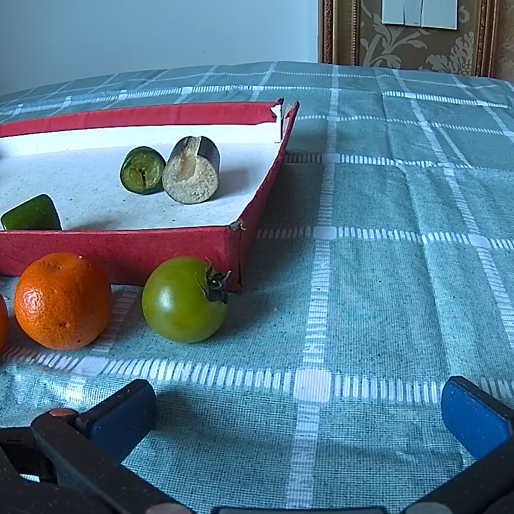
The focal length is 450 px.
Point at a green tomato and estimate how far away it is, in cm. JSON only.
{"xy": [183, 296], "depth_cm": 16.2}
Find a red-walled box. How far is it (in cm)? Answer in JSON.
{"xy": [71, 156], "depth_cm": 33.8}
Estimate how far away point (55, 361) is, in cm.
16.6
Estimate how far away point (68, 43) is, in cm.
75.3
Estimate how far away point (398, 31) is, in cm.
79.9
